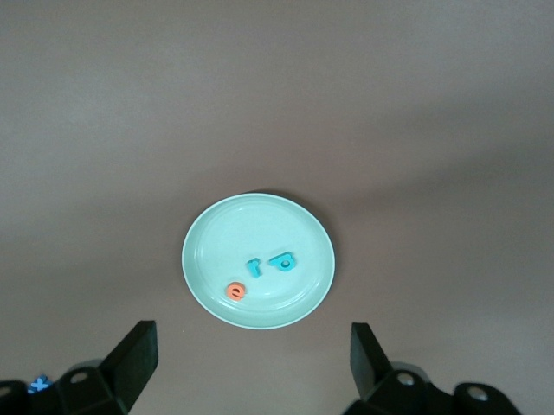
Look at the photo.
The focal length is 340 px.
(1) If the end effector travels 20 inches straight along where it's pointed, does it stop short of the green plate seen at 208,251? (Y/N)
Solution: N
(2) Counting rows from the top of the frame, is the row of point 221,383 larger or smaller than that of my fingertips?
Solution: Larger
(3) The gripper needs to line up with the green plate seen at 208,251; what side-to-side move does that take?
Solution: Left by 3.2 inches
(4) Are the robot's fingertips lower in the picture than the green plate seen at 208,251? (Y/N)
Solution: Y
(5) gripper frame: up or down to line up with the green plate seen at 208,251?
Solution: Down
